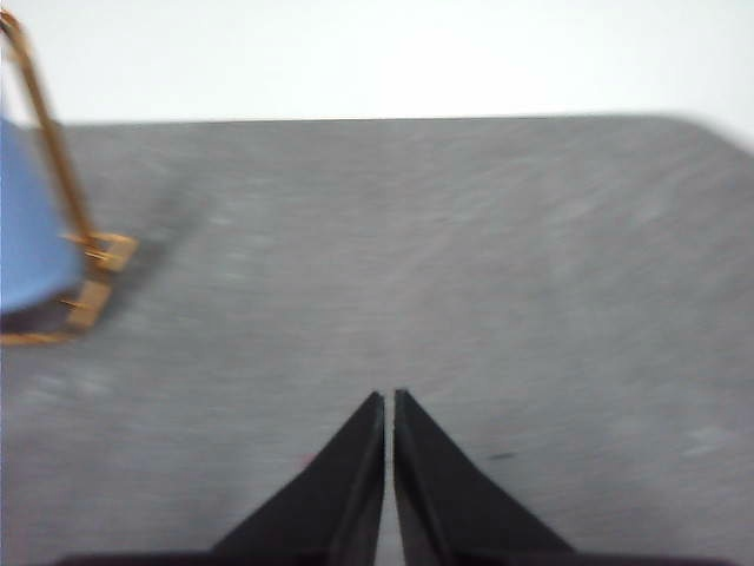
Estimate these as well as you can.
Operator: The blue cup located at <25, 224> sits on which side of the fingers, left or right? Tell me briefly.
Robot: The lateral correction needed for the blue cup located at <25, 224> is to the left.
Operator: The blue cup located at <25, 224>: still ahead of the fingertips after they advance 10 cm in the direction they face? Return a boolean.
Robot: true
